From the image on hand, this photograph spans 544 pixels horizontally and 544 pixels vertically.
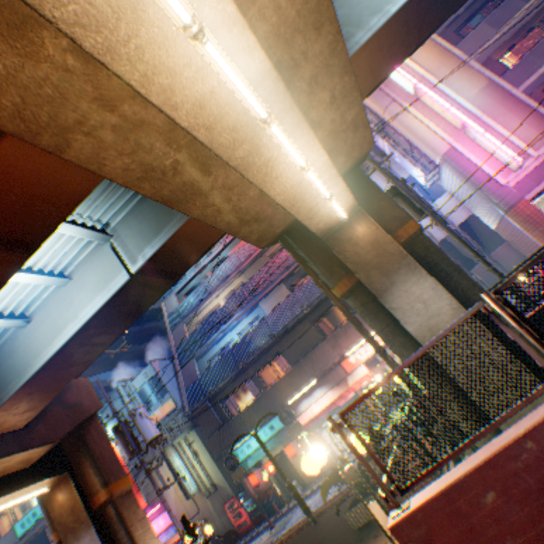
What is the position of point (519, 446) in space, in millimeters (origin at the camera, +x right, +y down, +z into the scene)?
(2620, 1849, 5442)

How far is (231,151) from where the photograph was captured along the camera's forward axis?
23.6 feet

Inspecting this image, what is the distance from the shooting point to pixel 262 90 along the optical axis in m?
6.49

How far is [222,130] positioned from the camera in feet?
21.6

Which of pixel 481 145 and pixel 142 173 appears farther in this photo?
pixel 481 145

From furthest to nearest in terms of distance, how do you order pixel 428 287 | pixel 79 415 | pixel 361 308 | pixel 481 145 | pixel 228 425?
pixel 228 425 > pixel 481 145 > pixel 79 415 > pixel 361 308 > pixel 428 287

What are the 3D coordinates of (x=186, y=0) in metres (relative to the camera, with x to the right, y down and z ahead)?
(-0.91, -2.86, 4.43)

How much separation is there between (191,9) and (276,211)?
25.0 ft

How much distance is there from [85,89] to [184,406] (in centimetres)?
2979

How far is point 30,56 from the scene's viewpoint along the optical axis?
4.37m

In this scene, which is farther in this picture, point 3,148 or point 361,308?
point 361,308

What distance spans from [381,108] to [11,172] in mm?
25751

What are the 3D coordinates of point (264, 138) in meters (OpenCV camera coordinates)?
(-0.15, -2.31, 7.58)

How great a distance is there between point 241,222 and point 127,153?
484 centimetres

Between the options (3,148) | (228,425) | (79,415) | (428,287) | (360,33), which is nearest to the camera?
(3,148)

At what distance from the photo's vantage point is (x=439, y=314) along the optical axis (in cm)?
1322

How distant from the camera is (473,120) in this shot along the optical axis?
86.1 ft

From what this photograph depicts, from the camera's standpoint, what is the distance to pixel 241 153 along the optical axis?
7.46 meters

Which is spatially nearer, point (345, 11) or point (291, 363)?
point (345, 11)

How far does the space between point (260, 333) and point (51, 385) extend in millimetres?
16235

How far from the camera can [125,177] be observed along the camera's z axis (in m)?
6.92

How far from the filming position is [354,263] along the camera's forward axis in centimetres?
1404

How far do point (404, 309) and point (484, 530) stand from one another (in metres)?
8.34
